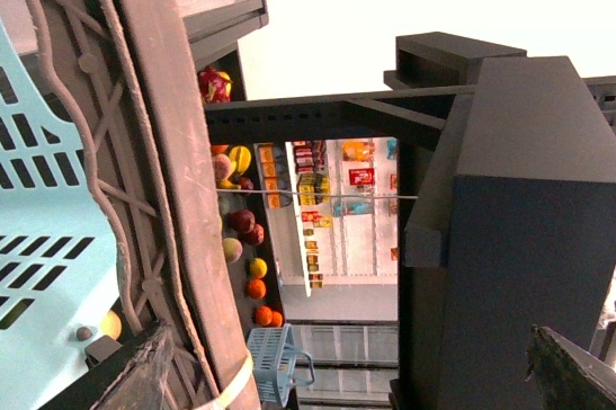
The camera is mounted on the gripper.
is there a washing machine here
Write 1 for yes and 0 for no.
0
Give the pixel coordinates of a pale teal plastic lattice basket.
17,250
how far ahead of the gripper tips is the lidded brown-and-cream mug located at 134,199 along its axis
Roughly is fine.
lidded brown-and-cream mug not found
